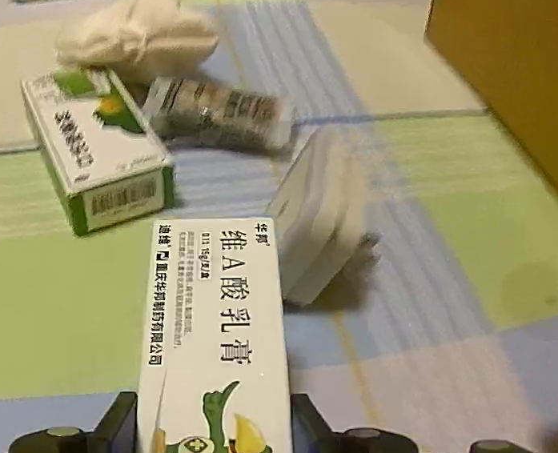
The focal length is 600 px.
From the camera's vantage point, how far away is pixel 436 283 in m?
0.289

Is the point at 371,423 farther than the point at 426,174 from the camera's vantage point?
No

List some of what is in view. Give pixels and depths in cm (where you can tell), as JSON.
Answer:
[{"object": "crinkled clear packet", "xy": [217, 109]}, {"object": "green-and-white carton", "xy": [96, 149], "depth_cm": 29.1}, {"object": "white plug adapter", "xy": [323, 225], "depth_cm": 22.9}, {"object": "long white ointment box", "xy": [217, 362], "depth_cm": 14.5}]

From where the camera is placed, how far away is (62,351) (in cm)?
23.9

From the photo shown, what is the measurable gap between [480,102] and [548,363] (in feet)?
0.724

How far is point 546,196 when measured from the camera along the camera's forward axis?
349 millimetres

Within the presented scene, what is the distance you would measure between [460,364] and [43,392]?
18.0 centimetres

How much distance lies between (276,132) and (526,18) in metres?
0.179

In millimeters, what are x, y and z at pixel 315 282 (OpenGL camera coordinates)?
(15, -23, -249)

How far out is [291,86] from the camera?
15.83 inches

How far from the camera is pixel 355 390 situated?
24.1cm

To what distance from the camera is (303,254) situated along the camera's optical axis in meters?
0.235

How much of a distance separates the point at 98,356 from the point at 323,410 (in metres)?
0.096

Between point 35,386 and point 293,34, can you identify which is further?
point 293,34

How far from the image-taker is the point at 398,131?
0.378 m

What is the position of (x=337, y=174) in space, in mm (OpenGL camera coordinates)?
(24, 22, -245)

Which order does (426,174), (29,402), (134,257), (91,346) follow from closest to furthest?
(29,402) → (91,346) → (134,257) → (426,174)

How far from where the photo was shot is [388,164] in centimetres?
35.3
